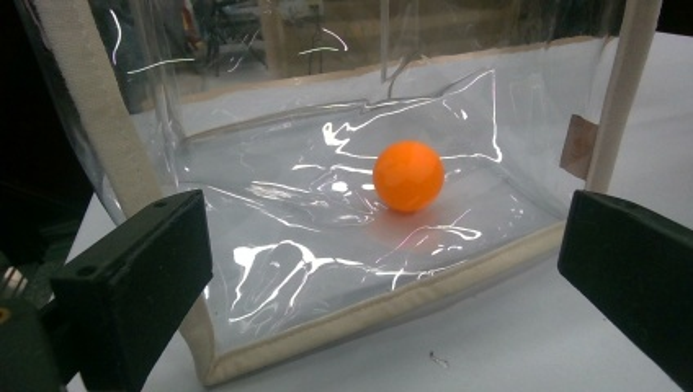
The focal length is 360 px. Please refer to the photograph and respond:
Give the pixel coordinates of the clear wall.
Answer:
(311,245)

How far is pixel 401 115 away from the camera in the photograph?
1.122 ft

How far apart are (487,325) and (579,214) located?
0.301 feet

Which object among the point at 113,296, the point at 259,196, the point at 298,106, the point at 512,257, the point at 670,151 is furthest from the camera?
the point at 298,106

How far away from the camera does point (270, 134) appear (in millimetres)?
314

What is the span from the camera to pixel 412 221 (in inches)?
8.20

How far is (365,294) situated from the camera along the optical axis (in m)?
0.168

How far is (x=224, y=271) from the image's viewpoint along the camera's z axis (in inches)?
7.01

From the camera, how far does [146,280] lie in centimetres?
6.4

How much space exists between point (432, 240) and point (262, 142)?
0.567 feet

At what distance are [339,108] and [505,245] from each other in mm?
231

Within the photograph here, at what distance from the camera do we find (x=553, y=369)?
0.133m

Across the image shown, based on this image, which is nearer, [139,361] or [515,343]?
[139,361]

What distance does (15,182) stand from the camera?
3.392 feet

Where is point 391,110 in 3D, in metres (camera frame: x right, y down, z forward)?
(0.044, -0.086, 0.353)

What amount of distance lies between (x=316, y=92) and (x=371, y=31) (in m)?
0.163

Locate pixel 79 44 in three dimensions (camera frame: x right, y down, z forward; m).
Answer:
(-0.065, -0.037, 0.086)

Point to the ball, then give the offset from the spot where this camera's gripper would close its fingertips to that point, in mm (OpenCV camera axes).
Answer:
[409,175], offset (25, -14, 87)

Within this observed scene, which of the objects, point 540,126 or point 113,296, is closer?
point 113,296
